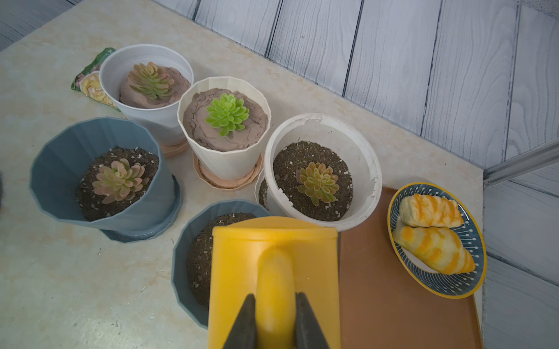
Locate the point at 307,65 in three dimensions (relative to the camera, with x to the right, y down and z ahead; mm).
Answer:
(85, -295, 512)

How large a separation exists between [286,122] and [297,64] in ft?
1.08

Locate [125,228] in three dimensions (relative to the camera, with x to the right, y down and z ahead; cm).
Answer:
(-20.3, 5.3, 26.4)

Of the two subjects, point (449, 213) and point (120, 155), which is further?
point (449, 213)

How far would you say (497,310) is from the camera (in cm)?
39.9

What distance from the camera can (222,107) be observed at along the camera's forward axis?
288 millimetres

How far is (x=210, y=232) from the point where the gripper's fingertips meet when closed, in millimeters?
189

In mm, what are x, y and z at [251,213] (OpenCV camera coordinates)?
(-32, 35, 266)

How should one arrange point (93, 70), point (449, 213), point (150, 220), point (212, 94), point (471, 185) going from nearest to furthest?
point (150, 220)
point (212, 94)
point (449, 213)
point (93, 70)
point (471, 185)

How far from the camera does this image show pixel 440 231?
358mm

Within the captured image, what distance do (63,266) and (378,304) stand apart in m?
0.52

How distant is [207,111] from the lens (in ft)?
0.98

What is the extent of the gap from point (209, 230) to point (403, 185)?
0.44 m

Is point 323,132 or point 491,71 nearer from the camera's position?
point 323,132

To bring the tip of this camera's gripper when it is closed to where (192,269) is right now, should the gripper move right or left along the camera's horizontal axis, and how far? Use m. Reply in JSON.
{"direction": "left", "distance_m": 0.105}

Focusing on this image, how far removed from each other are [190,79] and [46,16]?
487 mm

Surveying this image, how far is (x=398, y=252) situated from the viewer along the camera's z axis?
34.7 cm

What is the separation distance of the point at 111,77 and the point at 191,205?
219mm

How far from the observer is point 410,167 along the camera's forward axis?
48.0cm

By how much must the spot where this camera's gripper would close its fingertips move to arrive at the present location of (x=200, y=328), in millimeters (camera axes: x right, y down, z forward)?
(-117, 154, 206)

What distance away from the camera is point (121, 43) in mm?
471

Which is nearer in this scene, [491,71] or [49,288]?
[49,288]

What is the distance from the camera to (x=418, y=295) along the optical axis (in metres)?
0.36

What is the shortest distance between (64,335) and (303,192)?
0.39m

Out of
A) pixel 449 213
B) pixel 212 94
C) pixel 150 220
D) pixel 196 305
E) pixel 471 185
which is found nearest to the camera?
pixel 196 305

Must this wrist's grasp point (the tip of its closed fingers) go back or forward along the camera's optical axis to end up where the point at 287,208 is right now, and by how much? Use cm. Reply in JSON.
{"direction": "forward", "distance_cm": 14.4}

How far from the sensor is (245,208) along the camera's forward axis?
25.8cm
